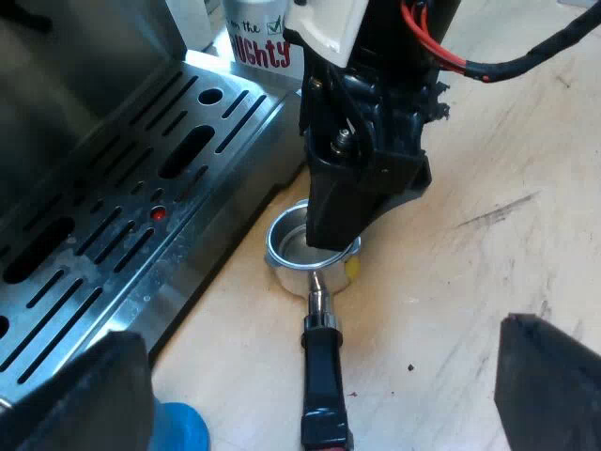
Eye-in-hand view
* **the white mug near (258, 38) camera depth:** 47.2 centimeters
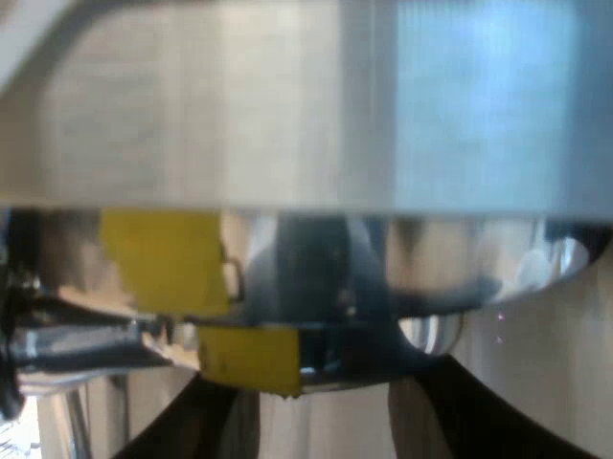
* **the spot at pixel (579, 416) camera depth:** 17.1 centimeters
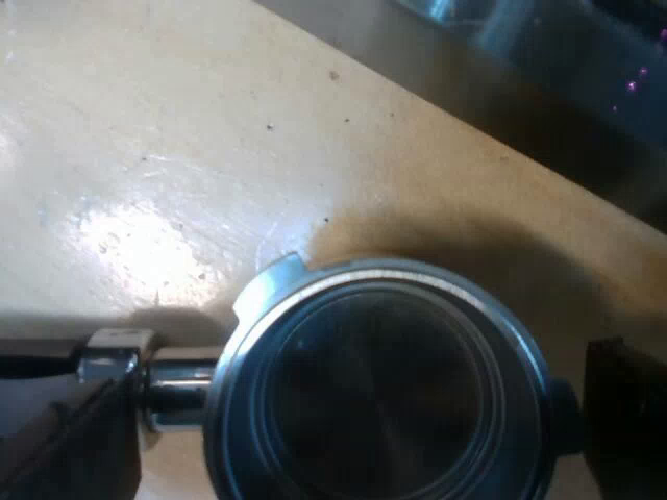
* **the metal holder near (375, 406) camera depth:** 11.7 centimeters
